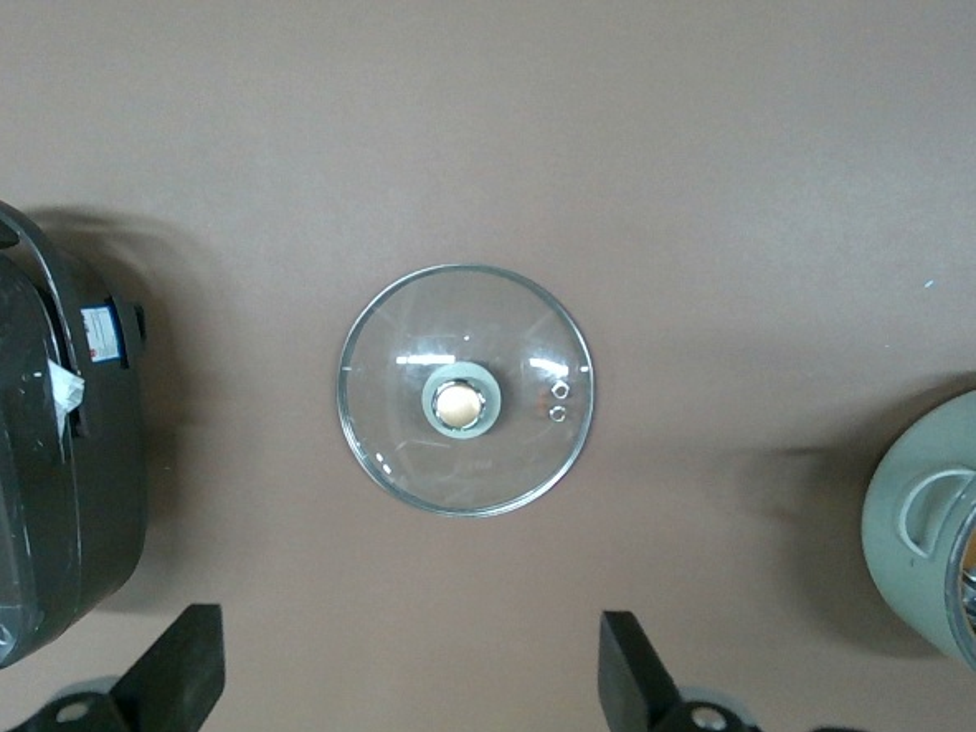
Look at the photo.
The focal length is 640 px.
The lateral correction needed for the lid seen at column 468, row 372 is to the right.
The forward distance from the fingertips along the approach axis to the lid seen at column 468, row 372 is 40 cm.
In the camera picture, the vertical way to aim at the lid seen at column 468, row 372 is up.
